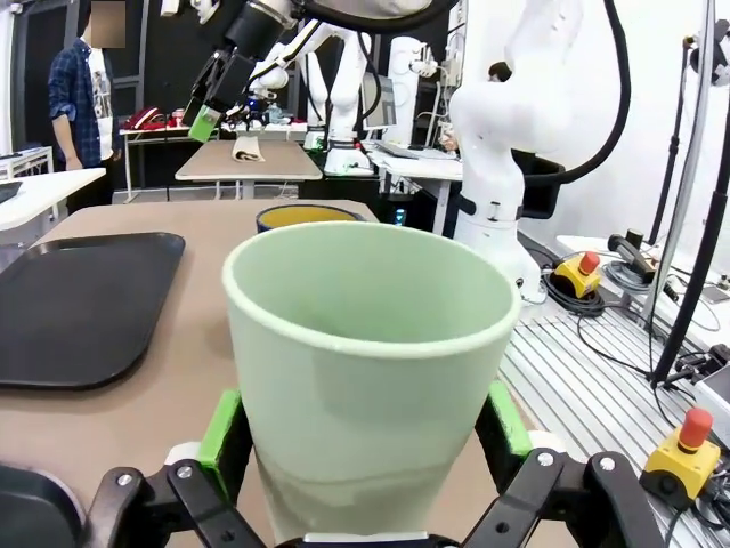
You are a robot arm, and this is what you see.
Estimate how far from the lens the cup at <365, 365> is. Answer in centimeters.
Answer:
The depth is 7.5 cm.
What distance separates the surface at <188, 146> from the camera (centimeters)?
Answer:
Estimated at 403.8 cm.
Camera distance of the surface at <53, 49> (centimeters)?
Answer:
324.3 cm, roughly.
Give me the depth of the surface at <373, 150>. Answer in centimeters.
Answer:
It's roughly 224.5 cm from the lens.
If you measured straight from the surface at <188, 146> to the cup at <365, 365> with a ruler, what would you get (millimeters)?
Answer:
My estimate is 4640 mm.
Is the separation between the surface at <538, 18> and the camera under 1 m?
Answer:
Yes
